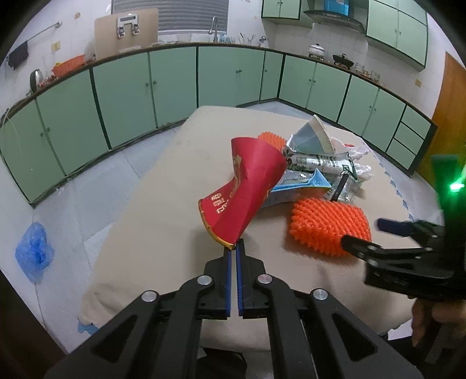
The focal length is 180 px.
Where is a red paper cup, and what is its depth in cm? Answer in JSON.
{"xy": [247, 192], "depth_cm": 11.7}
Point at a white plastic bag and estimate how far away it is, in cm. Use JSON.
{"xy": [362, 170], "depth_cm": 26.6}
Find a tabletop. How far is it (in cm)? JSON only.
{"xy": [163, 210], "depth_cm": 23.7}
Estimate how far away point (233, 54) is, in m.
1.330
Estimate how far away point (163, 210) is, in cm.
23.7
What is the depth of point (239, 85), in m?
1.665
